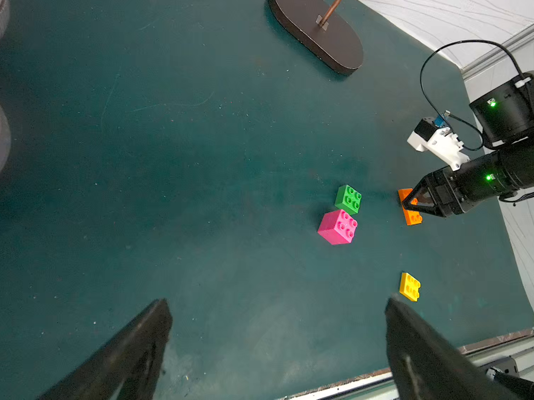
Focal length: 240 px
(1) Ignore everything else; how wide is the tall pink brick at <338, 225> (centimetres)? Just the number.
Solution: 4.5
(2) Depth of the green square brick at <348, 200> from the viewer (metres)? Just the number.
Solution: 0.352
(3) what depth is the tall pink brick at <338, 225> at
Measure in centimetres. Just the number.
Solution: 31.0
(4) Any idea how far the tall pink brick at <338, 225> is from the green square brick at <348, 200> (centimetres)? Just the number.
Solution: 5.6
